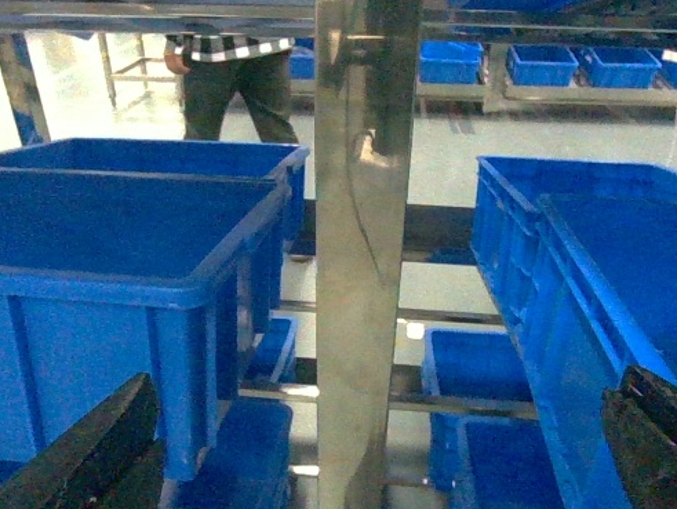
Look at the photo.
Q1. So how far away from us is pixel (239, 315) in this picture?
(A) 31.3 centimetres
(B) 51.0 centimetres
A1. (B) 51.0 centimetres

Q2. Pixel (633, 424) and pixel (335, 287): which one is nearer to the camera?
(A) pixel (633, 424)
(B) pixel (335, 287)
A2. (A) pixel (633, 424)

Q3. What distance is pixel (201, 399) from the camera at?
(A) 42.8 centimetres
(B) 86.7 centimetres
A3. (A) 42.8 centimetres

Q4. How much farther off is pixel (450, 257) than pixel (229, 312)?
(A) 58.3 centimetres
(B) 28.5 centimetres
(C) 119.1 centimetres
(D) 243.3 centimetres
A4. (A) 58.3 centimetres

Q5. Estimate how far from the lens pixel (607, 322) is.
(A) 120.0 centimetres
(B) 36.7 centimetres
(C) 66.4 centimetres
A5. (B) 36.7 centimetres

